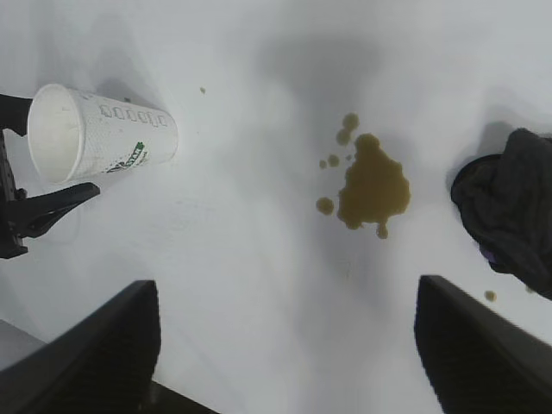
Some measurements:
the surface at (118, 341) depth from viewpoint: 95 millimeters
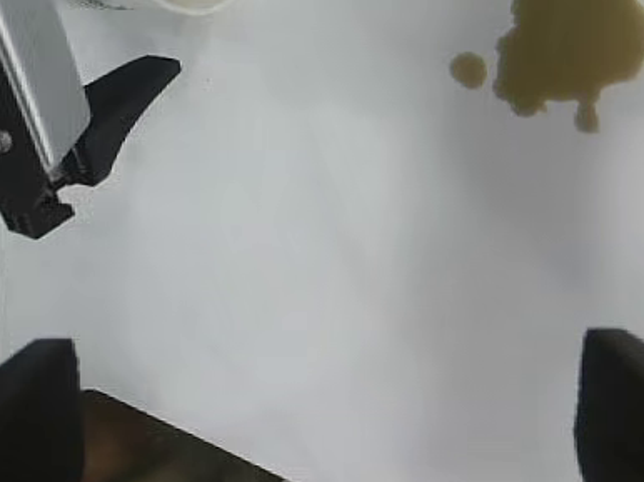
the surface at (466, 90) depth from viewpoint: 347 millimeters
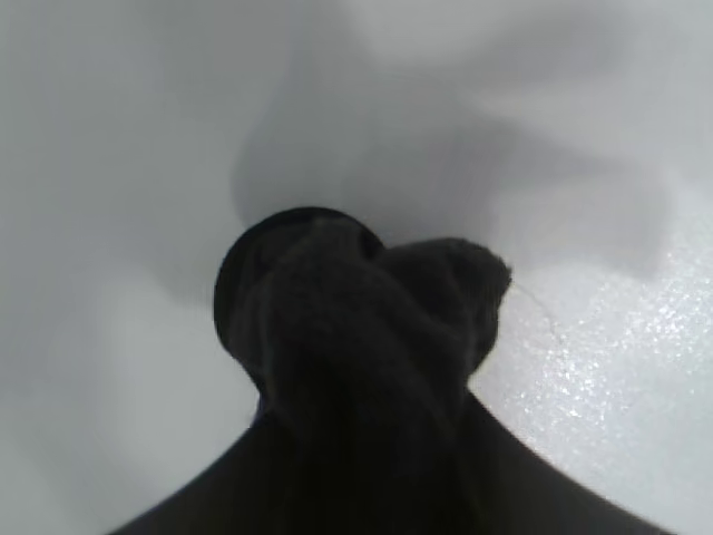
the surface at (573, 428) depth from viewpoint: 161 millimeters
